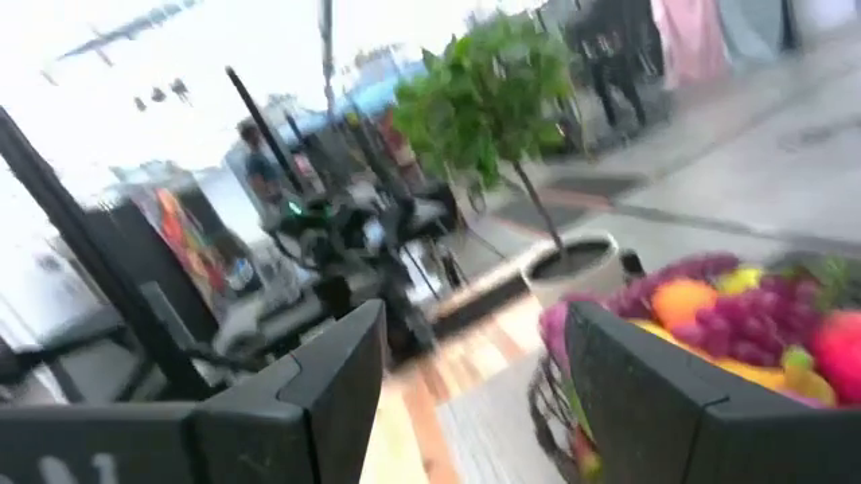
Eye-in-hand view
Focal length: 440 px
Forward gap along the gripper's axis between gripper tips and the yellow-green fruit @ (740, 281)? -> 269 millimetres
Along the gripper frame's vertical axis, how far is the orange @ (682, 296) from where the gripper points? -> down: 138 millimetres
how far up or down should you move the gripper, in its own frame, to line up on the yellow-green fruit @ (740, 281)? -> down: 119 millimetres
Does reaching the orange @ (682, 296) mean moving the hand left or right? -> right
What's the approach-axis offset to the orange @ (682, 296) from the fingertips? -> 276 millimetres
